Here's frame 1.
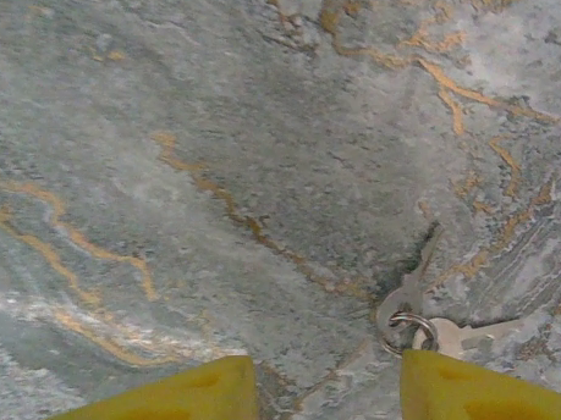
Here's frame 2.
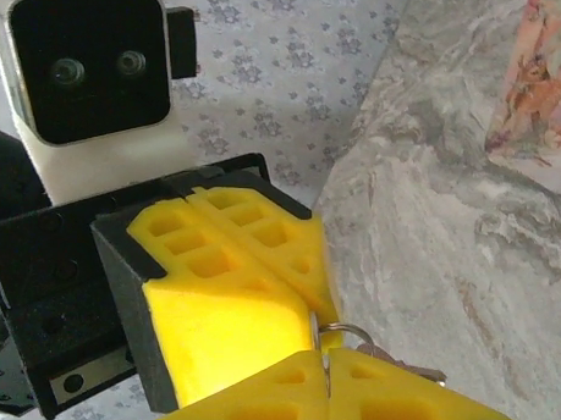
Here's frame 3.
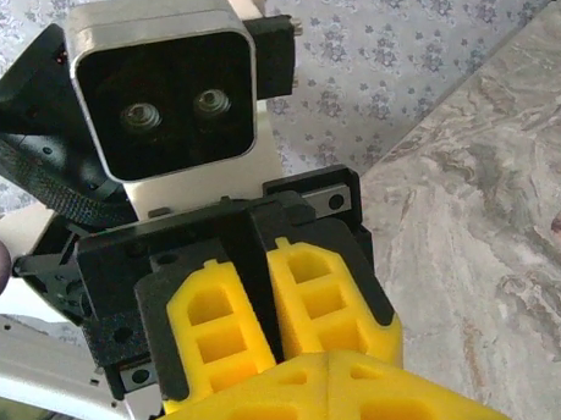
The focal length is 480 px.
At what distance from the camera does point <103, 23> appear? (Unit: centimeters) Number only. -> 11.5
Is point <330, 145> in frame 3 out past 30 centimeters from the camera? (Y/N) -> Y
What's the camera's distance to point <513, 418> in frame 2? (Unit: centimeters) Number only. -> 35.0
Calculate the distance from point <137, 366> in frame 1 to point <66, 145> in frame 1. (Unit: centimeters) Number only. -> 6.0
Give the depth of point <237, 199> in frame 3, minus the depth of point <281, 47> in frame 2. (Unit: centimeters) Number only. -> -53.7
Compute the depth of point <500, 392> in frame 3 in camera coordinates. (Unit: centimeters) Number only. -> 41.0
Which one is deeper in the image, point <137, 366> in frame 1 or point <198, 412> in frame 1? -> point <137, 366> in frame 1
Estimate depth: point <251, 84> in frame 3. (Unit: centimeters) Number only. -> 13.1
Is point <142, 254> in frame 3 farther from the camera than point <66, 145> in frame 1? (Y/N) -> Y
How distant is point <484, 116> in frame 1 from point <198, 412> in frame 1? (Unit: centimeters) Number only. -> 8.5
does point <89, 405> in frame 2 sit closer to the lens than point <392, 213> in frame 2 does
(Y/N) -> N
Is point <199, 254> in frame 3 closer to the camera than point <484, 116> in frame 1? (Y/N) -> N
